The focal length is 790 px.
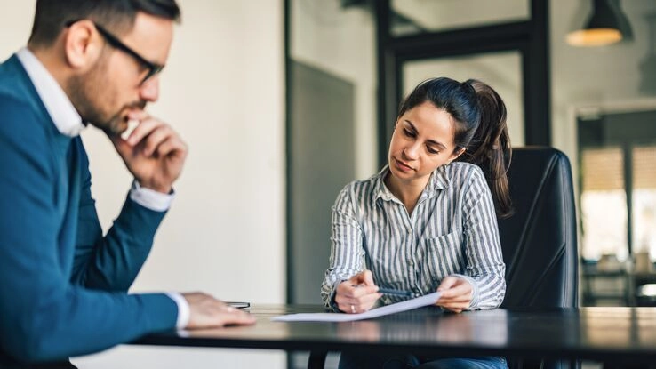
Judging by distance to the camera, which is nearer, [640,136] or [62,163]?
[62,163]

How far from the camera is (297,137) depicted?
4.64 meters

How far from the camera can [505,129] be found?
2070 mm

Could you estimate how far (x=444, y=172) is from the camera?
1999 mm

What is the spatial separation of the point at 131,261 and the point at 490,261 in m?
0.80

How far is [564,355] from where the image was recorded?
1.01 metres

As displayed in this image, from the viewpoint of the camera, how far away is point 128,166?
4.84 ft

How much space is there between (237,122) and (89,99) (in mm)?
2883

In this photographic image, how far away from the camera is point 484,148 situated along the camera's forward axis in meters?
2.07

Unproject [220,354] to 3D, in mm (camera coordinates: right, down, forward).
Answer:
(-543, 861, 4020)

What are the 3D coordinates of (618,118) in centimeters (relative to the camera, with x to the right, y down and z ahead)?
(144, -33, 393)

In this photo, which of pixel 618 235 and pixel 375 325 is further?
pixel 618 235

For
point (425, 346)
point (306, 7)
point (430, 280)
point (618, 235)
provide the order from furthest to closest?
point (306, 7) > point (618, 235) > point (430, 280) > point (425, 346)

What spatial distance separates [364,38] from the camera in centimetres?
452

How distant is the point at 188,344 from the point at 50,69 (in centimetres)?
51

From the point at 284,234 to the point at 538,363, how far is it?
3145 millimetres

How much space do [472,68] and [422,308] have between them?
2.67 m

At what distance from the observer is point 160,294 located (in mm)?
1296

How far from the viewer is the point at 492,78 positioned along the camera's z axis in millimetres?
4219

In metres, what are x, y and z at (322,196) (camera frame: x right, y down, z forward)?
(-0.03, 0.07, 4.53)

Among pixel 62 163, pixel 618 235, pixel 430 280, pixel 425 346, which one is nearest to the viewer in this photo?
pixel 425 346

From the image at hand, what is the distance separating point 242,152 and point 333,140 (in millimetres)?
579

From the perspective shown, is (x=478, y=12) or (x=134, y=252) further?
(x=478, y=12)
